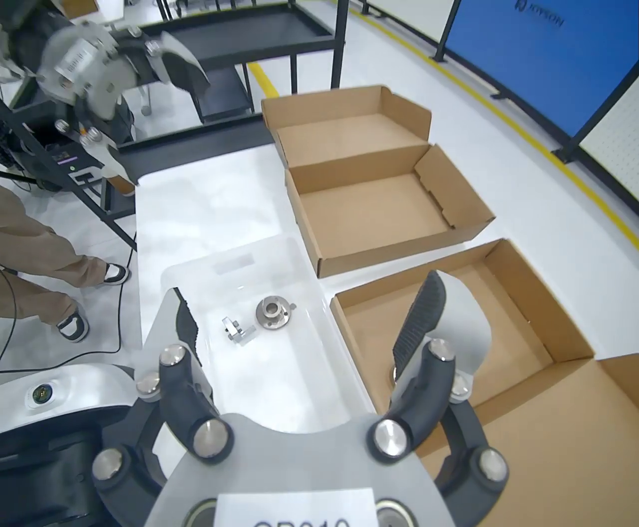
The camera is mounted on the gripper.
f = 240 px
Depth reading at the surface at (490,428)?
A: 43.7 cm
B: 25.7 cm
B
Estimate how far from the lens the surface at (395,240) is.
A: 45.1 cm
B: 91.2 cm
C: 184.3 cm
A
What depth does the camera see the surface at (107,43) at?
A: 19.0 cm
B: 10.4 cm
A
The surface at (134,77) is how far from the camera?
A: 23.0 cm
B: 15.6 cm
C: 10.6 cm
A
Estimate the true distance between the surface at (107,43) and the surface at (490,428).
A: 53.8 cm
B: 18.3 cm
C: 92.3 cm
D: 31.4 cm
A
